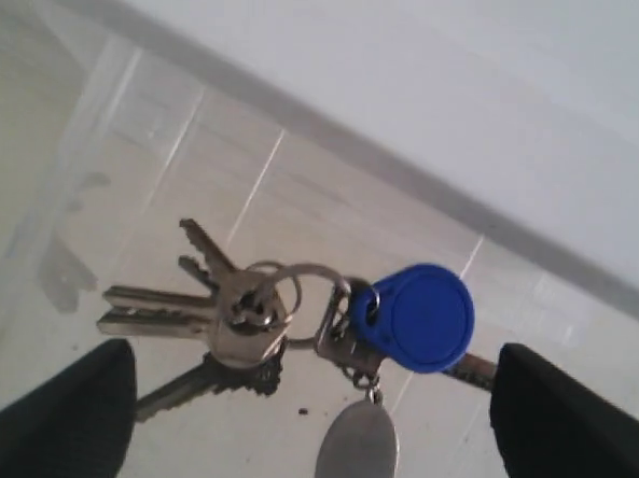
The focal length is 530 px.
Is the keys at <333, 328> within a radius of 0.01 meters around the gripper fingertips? no
